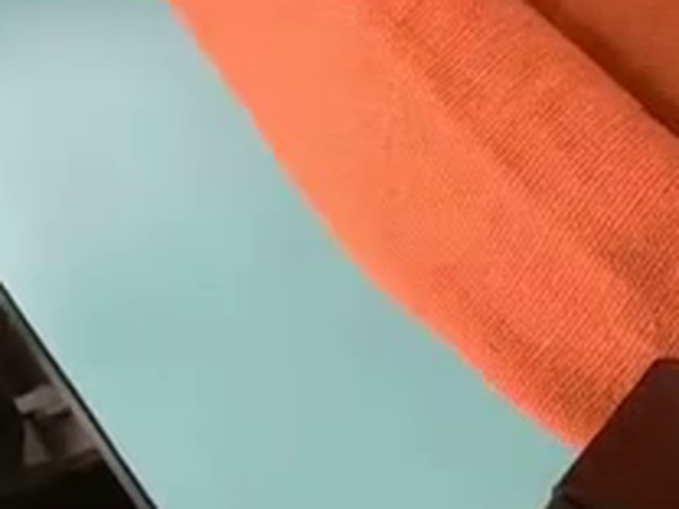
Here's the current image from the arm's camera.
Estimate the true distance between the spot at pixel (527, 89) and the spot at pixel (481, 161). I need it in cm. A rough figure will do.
1 cm.
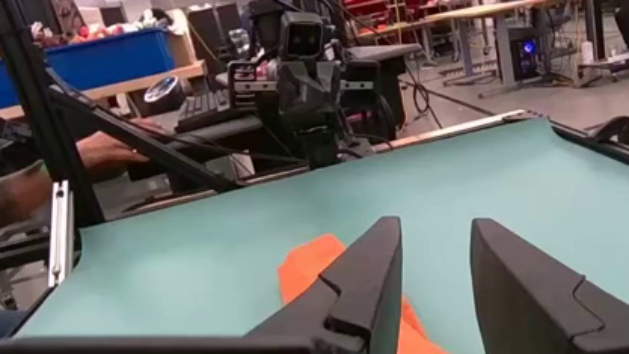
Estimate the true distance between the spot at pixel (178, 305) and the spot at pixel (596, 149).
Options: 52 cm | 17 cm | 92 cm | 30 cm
52 cm
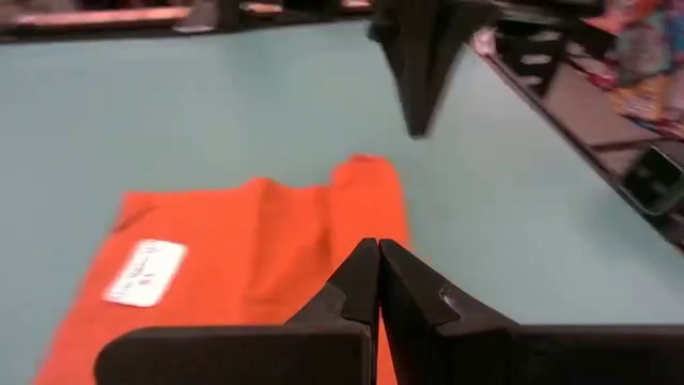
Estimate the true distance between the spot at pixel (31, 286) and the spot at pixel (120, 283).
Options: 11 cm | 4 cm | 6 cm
6 cm
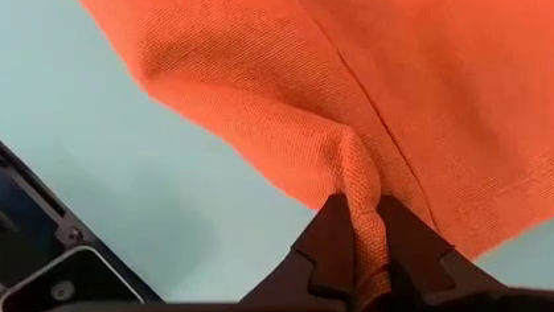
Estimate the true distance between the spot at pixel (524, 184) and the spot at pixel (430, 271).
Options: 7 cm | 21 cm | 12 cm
7 cm
